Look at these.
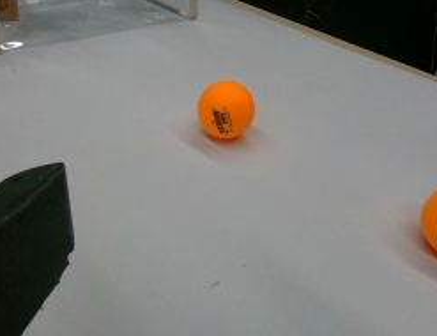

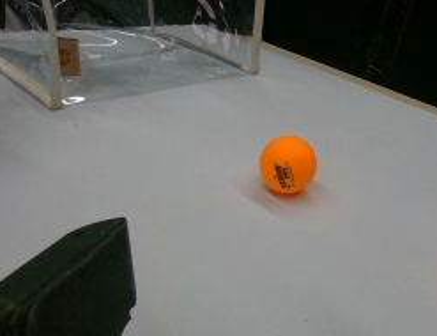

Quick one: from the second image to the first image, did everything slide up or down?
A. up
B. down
A.
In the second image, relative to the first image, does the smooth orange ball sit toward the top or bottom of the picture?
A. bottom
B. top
A.
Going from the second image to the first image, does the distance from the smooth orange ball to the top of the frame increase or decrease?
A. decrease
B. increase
A.
